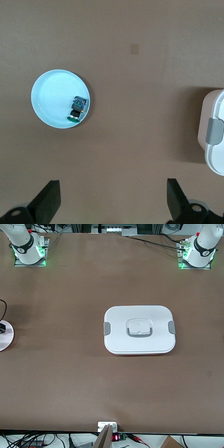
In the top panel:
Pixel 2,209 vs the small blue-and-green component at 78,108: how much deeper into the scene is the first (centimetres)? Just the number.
13.6
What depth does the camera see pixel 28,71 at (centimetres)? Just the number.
59.1
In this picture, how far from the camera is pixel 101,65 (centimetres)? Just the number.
56.4
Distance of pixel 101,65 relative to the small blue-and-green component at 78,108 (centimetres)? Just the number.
15.0
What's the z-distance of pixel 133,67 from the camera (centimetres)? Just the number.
55.5
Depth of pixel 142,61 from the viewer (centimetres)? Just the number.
54.8
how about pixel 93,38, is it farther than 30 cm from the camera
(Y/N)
Y.
